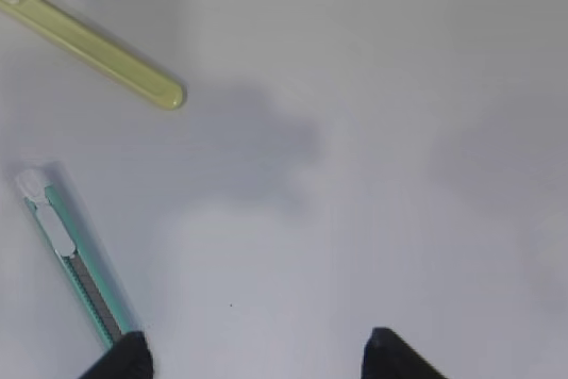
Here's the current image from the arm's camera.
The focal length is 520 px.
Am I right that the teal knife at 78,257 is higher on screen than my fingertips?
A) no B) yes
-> B)
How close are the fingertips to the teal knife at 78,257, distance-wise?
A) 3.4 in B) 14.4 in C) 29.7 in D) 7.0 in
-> D)
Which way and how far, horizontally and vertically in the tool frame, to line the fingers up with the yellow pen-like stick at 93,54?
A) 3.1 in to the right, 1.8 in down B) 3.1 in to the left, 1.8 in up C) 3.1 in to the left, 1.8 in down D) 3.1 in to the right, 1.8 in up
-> B)
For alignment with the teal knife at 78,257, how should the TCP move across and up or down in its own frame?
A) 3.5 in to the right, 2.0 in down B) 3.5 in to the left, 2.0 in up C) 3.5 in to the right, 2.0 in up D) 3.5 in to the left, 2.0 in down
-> D)
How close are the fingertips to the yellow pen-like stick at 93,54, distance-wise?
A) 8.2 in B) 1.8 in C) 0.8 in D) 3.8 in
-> A)
